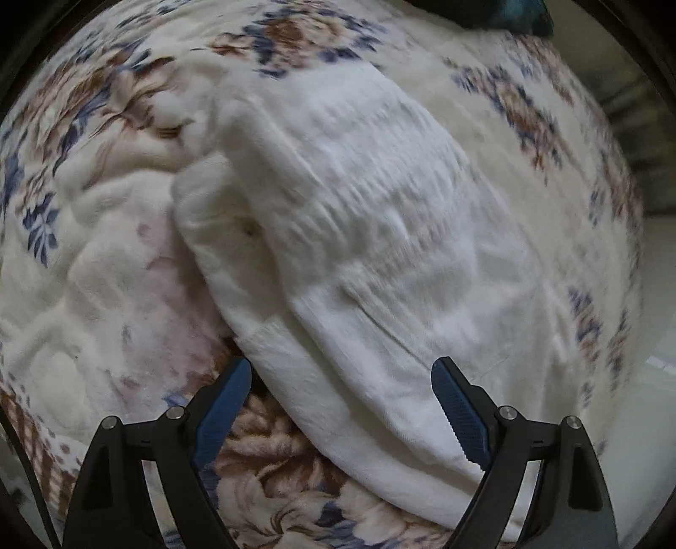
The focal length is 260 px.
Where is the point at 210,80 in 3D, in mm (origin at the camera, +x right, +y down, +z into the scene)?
(-117, -185, 156)

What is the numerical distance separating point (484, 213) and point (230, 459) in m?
0.318

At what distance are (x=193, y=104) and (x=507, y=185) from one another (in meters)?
0.343

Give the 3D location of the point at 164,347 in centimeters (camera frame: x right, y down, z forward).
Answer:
(-12.6, 4.5, 15.1)

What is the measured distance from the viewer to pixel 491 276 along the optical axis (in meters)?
0.218

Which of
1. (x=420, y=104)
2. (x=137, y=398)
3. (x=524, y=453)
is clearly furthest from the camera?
(x=420, y=104)

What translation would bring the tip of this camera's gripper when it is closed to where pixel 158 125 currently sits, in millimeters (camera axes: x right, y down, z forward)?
(-155, -171, 17)

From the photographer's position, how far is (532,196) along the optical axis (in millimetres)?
262

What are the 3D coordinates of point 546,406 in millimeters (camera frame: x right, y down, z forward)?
(254, 149, 215)

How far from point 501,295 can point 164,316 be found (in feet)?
0.962

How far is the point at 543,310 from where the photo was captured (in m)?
0.246

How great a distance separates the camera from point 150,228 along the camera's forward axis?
15.3 cm

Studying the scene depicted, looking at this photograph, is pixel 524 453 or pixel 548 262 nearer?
pixel 524 453

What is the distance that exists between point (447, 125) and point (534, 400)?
32.9cm

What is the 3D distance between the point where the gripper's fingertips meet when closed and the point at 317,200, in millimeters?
85

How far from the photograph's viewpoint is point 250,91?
0.166 metres

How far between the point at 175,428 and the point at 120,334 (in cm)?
14.5

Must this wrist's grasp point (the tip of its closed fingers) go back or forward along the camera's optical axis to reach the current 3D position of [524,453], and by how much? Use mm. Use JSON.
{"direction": "back", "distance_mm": 85}

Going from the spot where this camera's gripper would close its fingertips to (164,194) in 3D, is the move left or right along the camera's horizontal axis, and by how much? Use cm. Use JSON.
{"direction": "left", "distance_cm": 13.7}

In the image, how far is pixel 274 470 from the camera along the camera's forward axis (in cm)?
16.1

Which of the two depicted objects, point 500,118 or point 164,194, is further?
point 500,118

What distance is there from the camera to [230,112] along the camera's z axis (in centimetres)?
16.2

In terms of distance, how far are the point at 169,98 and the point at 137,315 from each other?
7.42 inches

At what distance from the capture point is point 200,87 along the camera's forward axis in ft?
0.506

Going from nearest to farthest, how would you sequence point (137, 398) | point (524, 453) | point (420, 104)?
point (524, 453)
point (137, 398)
point (420, 104)

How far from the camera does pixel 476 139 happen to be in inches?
9.56
